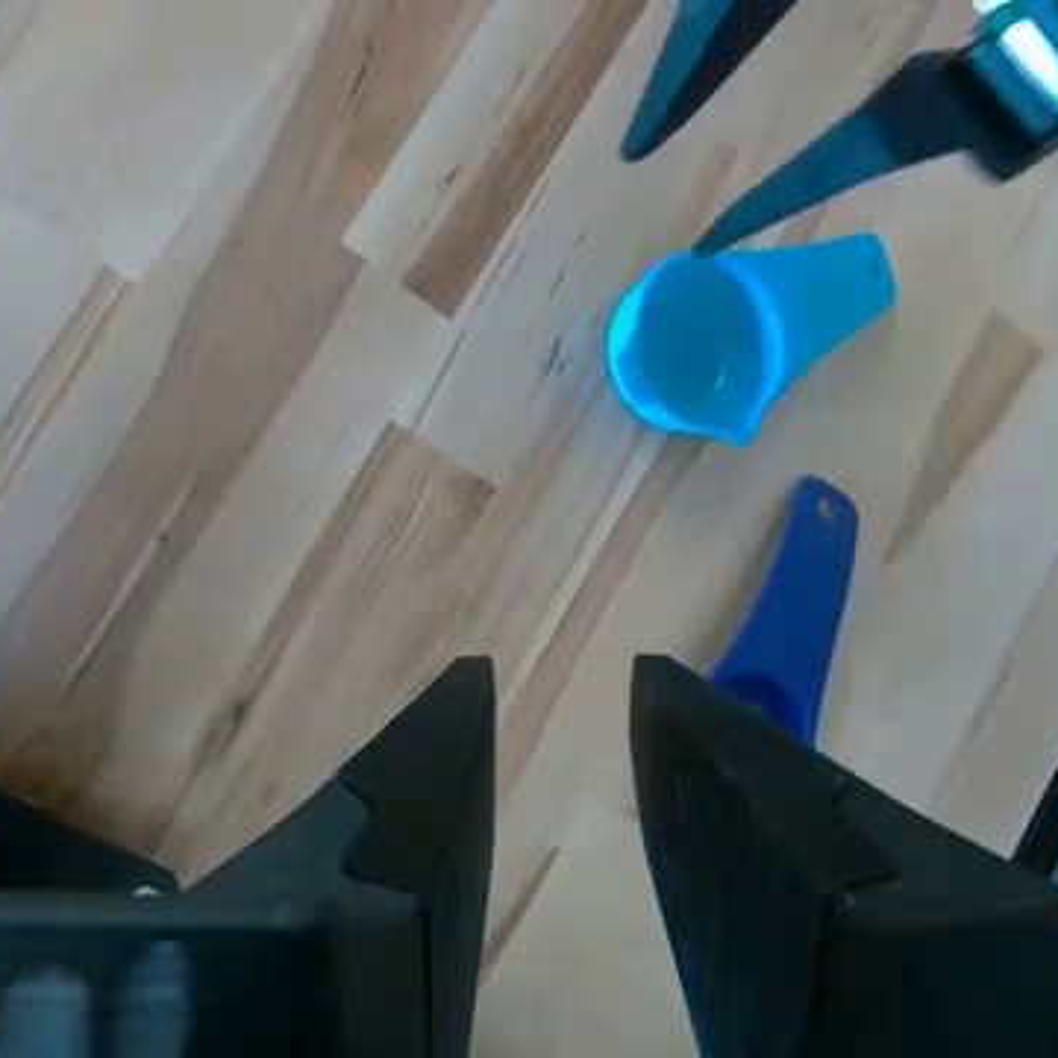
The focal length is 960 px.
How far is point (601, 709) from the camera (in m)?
0.344
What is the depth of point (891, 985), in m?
0.052
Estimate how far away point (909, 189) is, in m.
0.369
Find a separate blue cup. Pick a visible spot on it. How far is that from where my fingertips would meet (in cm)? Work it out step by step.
Where the fingertips would meet: at (573, 703), depth ~ 11.0 cm
Separate blue cup: at (730, 318), depth ~ 31.5 cm
Ahead = object depth - fingertip depth = 31.5 - 11.0 = 20.5 cm
Right of the fingertips ~ 7.1 cm
Down from the fingertips ~ -9.1 cm
Straight-line distance = sqrt(ahead**2 + right**2 + down**2) = sqrt(20.5**2 + 7.1**2 + (-9.1)**2) = 23.5 cm
